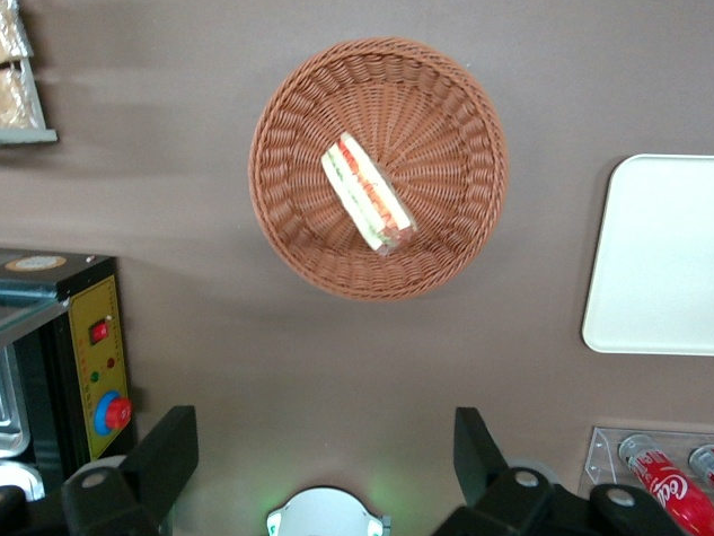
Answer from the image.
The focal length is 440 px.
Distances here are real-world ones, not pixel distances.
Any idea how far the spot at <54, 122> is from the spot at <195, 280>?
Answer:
Approx. 25.6 cm
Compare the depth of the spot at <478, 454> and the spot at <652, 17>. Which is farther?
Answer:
The spot at <652, 17>
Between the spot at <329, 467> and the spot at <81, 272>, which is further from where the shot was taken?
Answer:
The spot at <329, 467>
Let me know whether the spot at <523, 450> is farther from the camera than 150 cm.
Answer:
No
